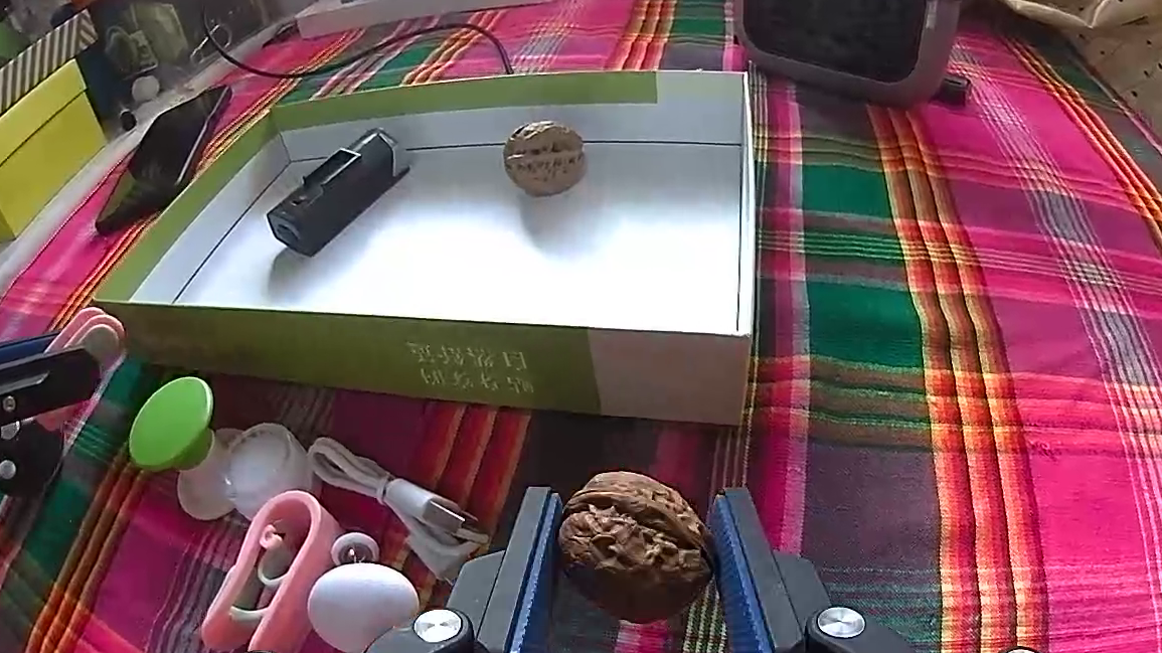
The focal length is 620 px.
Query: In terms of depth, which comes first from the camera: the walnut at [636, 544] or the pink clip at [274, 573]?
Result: walnut
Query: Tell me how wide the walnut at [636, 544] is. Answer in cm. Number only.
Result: 3
